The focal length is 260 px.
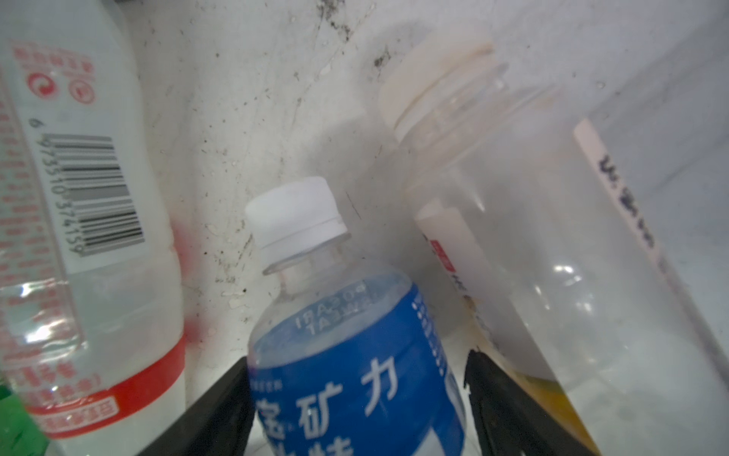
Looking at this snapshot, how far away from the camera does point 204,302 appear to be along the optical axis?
0.13 metres

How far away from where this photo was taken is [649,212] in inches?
4.52

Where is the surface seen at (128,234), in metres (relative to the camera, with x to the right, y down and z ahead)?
(-0.081, 0.004, 0.089)

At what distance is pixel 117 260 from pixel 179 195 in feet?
0.14

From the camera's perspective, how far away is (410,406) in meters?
0.06

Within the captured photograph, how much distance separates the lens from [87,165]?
0.08 m

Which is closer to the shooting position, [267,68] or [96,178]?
[96,178]

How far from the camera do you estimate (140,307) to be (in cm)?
9.3

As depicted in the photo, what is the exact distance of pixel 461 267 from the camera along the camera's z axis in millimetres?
75

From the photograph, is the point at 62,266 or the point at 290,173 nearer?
the point at 62,266

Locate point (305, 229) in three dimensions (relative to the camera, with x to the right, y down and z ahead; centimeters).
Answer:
(-1.8, 0.2, 8.1)

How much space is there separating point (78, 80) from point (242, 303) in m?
0.10

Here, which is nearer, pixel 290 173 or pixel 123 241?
pixel 123 241

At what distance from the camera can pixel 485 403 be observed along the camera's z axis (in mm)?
80

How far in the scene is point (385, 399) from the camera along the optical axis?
2.35 inches

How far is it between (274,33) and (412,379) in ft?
0.46

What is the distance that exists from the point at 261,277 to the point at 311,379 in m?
0.07
